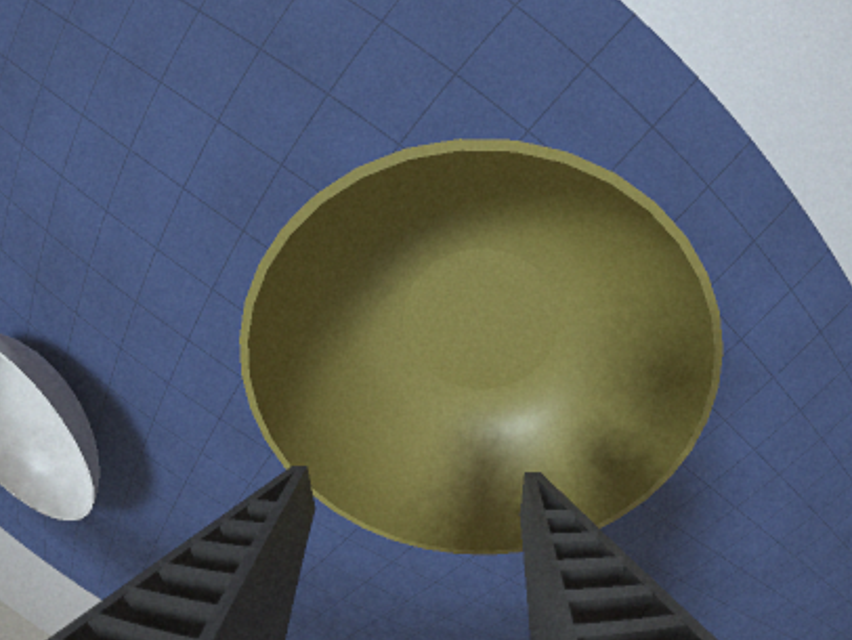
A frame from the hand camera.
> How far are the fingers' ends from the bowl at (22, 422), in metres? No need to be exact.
0.32m.
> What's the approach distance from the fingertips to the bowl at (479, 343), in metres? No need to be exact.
That'd be 0.10m.
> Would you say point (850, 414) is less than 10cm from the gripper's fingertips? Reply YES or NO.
NO.
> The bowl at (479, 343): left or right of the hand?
Right, as far as I can tell.
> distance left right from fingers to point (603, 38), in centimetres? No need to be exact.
6cm right, more or less.
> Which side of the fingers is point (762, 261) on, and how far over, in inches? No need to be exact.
For point (762, 261): 5in right.
